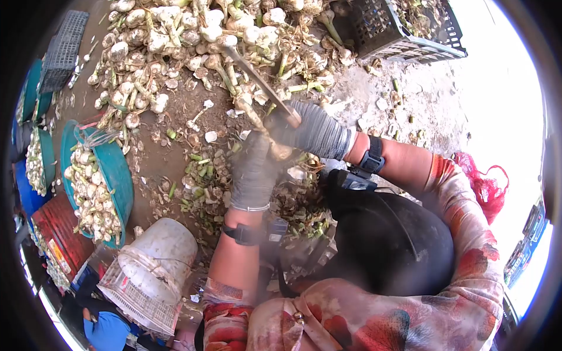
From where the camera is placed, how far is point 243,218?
283 mm

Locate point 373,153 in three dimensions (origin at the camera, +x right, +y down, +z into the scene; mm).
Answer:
(139, -34, 244)

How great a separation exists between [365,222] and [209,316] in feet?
0.971

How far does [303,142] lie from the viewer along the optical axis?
10.41 inches

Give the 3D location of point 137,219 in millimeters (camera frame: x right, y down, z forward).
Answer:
(-644, 194, 600)

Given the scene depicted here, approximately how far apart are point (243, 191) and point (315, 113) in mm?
161

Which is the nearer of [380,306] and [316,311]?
[380,306]

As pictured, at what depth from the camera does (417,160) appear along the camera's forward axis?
221mm

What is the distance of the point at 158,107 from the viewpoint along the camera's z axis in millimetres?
403

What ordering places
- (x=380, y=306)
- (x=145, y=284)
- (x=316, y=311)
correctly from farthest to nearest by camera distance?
(x=145, y=284) > (x=316, y=311) > (x=380, y=306)

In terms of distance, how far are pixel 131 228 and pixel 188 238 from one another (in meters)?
0.348

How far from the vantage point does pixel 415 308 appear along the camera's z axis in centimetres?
9.4

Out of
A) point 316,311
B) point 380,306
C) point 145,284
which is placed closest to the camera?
point 380,306

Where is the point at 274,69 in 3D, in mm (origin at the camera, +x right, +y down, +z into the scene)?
(-18, -280, 421)

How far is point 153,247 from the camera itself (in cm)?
42.7

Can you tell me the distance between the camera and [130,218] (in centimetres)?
59.0

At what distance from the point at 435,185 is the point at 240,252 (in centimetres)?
34.1

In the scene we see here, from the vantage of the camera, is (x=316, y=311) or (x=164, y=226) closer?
(x=316, y=311)

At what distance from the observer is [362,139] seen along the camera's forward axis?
0.251 m

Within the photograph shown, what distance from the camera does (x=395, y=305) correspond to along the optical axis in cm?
11.1

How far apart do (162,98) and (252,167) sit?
1.276 feet

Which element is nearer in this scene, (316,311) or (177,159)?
(316,311)

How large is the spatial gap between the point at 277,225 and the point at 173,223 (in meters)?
0.501
